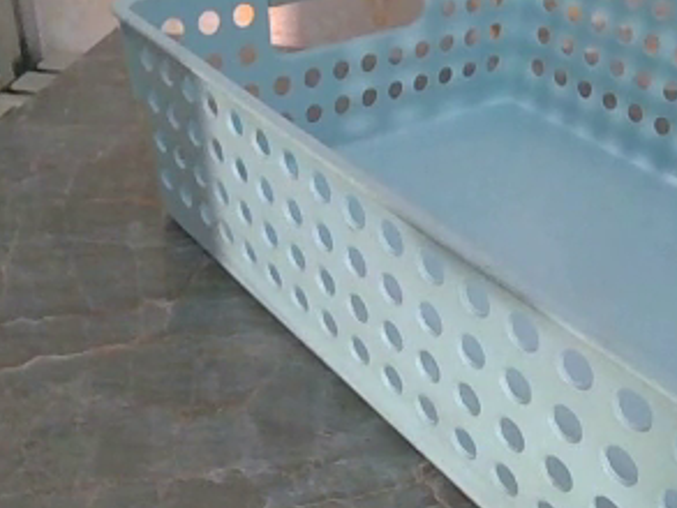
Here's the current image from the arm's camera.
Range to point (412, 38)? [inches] 15.7 in
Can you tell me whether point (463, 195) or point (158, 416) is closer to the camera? point (158, 416)
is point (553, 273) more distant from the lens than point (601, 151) no
